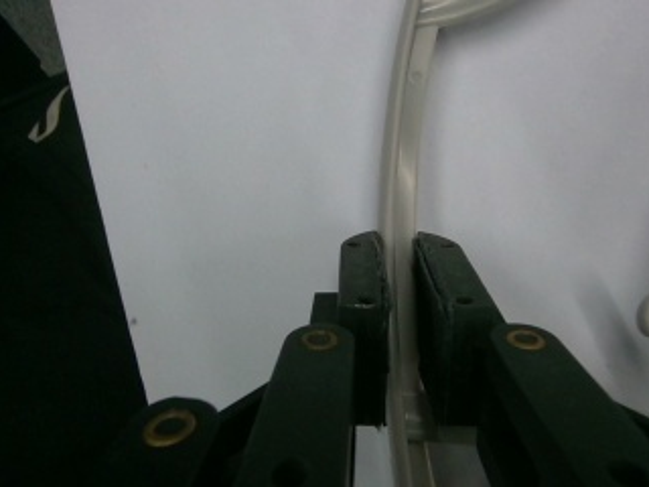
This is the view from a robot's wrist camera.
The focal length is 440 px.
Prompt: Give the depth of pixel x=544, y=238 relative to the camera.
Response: It's about 0.087 metres away.

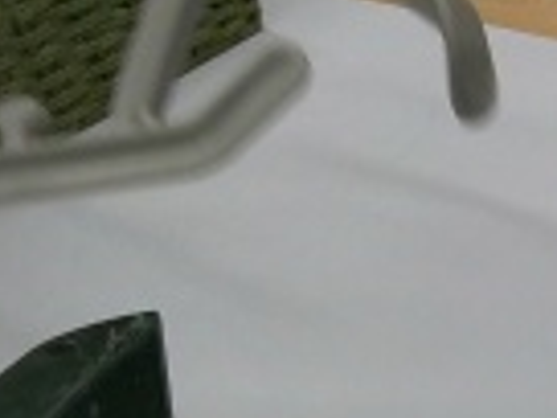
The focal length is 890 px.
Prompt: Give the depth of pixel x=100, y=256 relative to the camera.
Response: It's about 0.433 metres away.

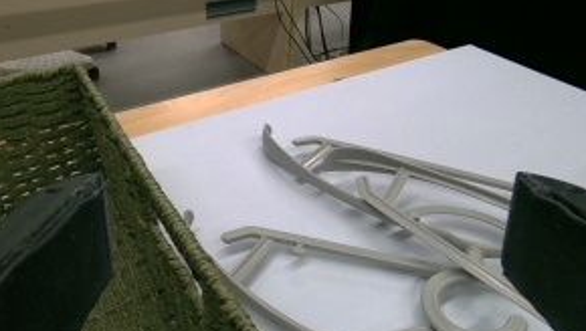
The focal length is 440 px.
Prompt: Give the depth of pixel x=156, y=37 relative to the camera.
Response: It's about 2.291 metres away.

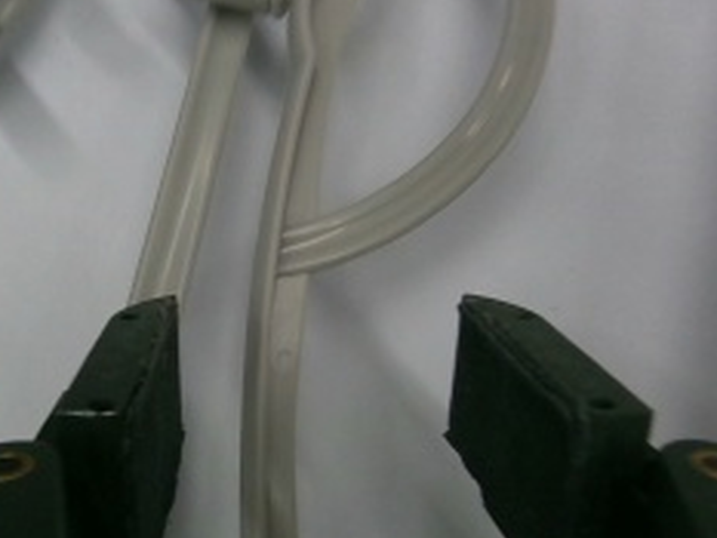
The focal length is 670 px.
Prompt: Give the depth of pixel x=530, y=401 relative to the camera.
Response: It's about 0.081 metres away.

